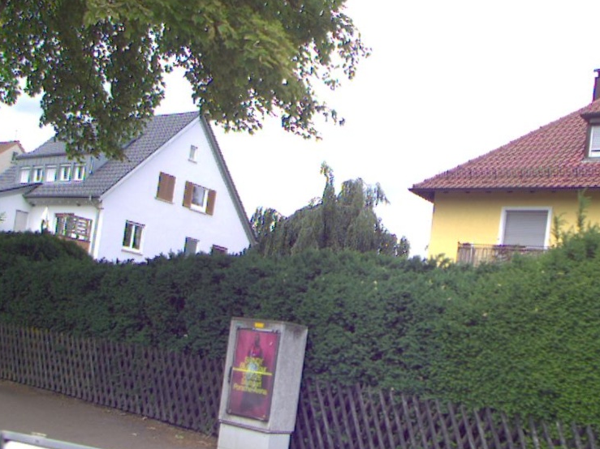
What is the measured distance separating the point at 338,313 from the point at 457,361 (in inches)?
61.3

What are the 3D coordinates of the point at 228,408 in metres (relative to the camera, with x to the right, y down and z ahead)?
(-0.75, 1.86, 8.30)

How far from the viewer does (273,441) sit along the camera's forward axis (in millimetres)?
7929

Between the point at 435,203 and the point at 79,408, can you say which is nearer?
the point at 79,408

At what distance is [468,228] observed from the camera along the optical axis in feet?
79.8

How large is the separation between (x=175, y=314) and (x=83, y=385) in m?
1.97

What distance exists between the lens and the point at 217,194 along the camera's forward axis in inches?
1712

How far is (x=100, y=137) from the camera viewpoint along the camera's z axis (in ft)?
57.0

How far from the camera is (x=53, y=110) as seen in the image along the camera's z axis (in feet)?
53.7

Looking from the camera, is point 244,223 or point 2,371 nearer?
point 2,371

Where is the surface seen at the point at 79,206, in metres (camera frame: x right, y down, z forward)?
(-10.53, -0.76, 39.24)

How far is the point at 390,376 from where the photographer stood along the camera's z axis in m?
7.72

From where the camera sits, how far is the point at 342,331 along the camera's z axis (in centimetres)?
822

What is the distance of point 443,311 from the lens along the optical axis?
745 cm

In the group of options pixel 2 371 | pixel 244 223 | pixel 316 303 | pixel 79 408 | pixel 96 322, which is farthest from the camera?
pixel 244 223

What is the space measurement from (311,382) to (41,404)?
4.13 metres

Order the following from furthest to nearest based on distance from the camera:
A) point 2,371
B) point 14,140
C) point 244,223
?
point 14,140, point 244,223, point 2,371

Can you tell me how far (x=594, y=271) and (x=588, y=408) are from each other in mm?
1109

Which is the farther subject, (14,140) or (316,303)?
(14,140)

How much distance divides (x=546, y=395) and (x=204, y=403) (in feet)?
14.9

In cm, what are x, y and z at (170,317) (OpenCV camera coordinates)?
(-171, 119, 1061)

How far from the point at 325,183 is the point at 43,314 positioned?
3368 centimetres

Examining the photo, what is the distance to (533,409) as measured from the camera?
6552 mm
